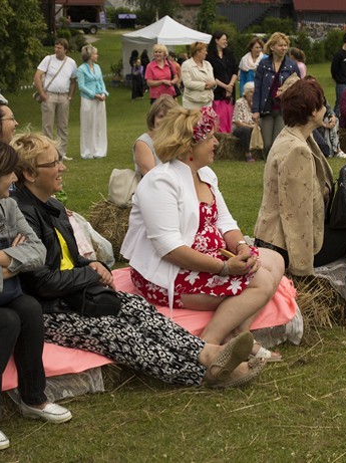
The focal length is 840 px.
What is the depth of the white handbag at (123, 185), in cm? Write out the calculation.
Opposite edges: (123, 168), (123, 207)
Actual size ≈ 35.4 cm
Apparent size = 207 - 168 = 39 px
Depth = focal length * actual size / apparent size = 840 * 35.4 / 39 = 762.5 cm
